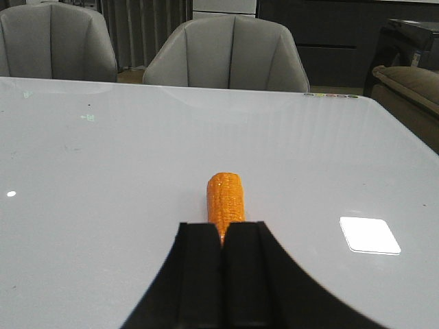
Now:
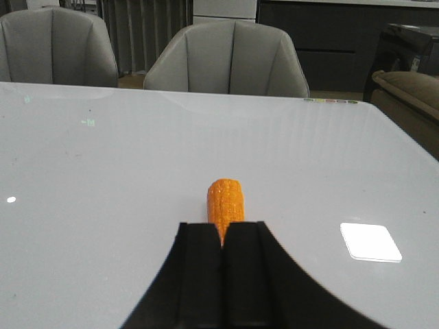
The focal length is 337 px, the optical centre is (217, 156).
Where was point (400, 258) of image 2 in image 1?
[399, 251]
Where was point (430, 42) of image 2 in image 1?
[430, 37]
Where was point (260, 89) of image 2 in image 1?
[260, 84]
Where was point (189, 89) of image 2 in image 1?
[189, 84]
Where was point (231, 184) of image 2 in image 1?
[231, 178]
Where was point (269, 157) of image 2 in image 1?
[269, 151]
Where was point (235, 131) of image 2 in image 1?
[235, 126]
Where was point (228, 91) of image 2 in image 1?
[228, 86]
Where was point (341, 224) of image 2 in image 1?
[341, 218]
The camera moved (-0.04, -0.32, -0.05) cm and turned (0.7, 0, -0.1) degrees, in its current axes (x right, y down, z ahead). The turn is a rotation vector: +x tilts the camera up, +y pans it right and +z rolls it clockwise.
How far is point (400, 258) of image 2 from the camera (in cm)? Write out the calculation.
In image 1: (399, 251)
Lens distortion: small
With the camera's turn undone = (399, 251) rotated by (-0.7, 0, 0.1) degrees = (399, 256)
Parallax in y = 256 − 258 = -2 px, too small to triangulate
Estimated depth ≈ 37.1 cm
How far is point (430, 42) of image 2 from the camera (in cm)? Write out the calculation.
In image 1: (430, 37)
Lens distortion: small
With the camera's turn undone = (430, 37) rotated by (-0.7, 0, 0.1) degrees = (429, 42)
Parallax in x = 429 − 430 = -1 px, too small to triangulate
Estimated depth ≈ 163.0 cm
